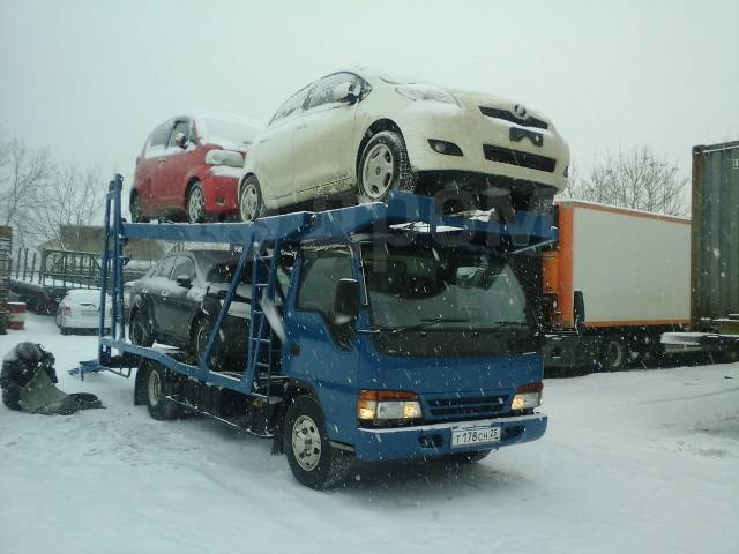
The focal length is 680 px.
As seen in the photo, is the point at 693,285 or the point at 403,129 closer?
the point at 403,129

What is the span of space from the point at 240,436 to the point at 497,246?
3.41m

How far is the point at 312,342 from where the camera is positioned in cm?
531

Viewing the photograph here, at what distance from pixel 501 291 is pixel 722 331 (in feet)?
11.7

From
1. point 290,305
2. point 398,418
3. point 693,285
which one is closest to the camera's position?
point 398,418

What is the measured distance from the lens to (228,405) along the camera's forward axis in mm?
6445

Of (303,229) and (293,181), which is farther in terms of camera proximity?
(293,181)

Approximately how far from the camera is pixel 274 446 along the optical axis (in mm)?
5793

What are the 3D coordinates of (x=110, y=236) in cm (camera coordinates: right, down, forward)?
(-348, -55, 917)

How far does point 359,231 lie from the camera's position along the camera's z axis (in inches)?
203

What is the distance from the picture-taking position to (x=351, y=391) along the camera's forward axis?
4809mm

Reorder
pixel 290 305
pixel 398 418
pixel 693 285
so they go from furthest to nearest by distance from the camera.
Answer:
pixel 693 285 > pixel 290 305 > pixel 398 418

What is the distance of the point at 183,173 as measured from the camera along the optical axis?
27.8 ft

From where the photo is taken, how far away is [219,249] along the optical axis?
7.65m

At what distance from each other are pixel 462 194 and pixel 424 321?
1.15 m

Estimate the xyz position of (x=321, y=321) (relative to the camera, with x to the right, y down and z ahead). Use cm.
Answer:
(-37, 34, 523)

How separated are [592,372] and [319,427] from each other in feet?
29.4

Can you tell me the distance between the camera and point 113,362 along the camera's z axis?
367 inches

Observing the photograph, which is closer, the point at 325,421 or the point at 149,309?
the point at 325,421

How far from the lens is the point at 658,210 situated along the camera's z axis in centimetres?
3091

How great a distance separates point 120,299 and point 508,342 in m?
5.71

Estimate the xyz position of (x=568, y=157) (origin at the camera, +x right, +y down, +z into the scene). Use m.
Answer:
(1.70, -1.02, 5.82)

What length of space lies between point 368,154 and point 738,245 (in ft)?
15.5
